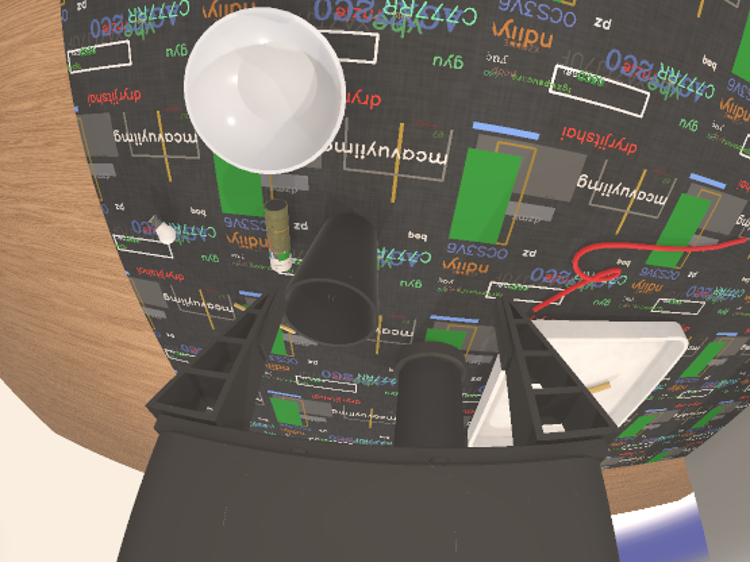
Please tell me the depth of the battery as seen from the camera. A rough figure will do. Approximately 13 inches.
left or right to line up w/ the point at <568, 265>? Right.
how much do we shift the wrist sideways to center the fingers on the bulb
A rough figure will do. Left by 10 inches.
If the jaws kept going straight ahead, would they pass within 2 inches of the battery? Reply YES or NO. NO.
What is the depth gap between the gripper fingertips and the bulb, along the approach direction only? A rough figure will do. Approximately 7 inches.
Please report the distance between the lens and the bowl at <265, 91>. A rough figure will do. Approximately 10 inches.
